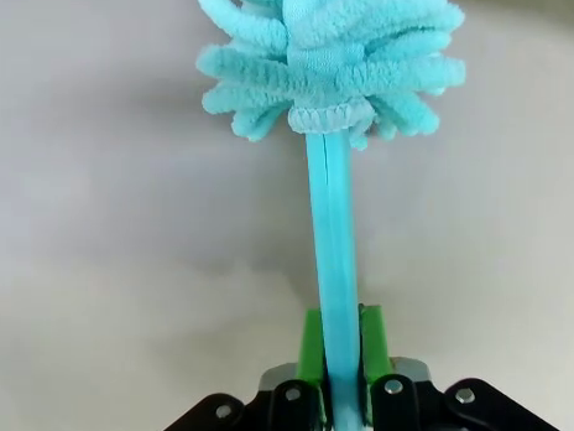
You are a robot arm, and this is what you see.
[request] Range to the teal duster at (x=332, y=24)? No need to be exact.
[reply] Around 4 inches.
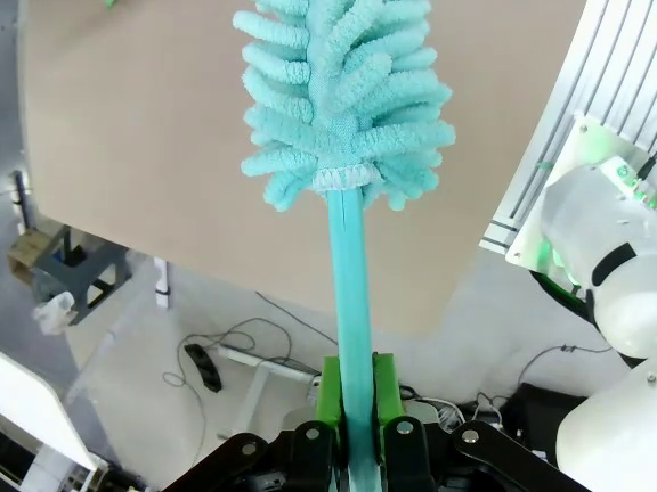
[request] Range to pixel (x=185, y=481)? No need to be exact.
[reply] Around 3 inches.
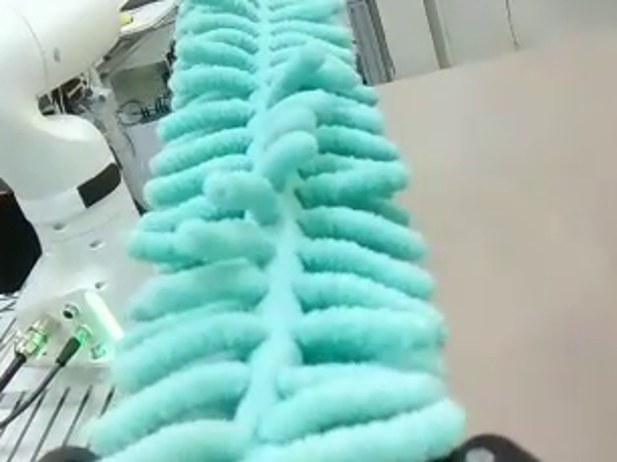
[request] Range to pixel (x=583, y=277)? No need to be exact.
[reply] Around 18 inches.
